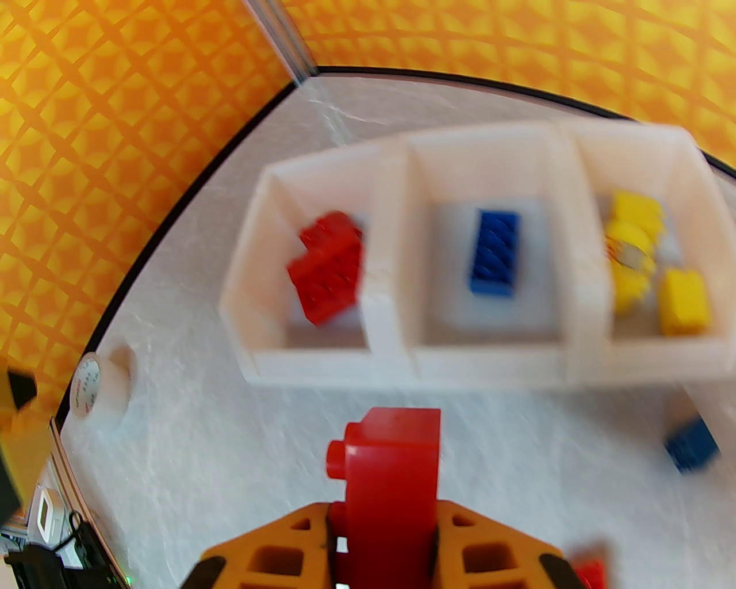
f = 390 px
(1) I'm trying to figure out if the tape roll or the blue brick near <497, 246> is closer to the camera. Which? Return JSON.
Solution: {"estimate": "blue brick"}
(2) Test: the blue brick near <497, 246> width greater than 14 millimeters? Return JSON.
Solution: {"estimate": true}
(3) What distance separates the tape roll near <100, 385> from the blue brick near <497, 246>? Measure in millimeters. Return JSON.
Solution: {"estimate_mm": 430}
